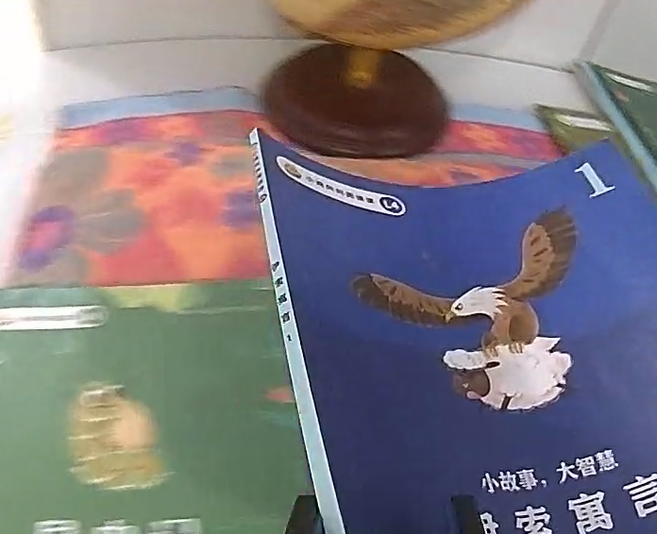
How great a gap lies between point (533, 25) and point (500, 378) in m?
0.43

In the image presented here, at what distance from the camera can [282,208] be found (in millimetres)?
182

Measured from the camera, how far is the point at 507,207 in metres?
0.21

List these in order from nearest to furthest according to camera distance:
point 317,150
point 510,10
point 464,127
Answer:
point 510,10
point 317,150
point 464,127

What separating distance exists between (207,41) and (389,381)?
0.41m

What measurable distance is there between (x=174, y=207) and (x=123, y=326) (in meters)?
0.10

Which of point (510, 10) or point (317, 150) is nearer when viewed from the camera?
point (510, 10)

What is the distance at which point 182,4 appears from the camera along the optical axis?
0.45 m

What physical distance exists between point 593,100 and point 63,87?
0.46m

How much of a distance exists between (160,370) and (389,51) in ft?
1.05

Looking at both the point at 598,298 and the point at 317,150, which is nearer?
the point at 598,298

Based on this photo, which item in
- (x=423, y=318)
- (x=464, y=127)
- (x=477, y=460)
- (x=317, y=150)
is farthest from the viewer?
(x=464, y=127)

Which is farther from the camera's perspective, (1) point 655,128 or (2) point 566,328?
(1) point 655,128

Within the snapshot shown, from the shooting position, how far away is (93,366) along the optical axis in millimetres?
240

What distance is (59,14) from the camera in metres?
0.43

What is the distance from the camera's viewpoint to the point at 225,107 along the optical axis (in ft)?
1.33

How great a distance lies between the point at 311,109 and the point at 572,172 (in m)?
0.22

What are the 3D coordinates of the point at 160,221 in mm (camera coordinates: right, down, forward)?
(-95, -28, 321)

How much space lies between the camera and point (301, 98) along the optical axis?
0.40 meters

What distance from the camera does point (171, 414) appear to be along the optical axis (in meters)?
0.23

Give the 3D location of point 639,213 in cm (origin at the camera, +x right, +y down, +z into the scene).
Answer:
(11.5, -2.4, 19.5)

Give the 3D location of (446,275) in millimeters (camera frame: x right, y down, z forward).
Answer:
(39, 2, 190)

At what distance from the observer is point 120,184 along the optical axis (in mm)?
337
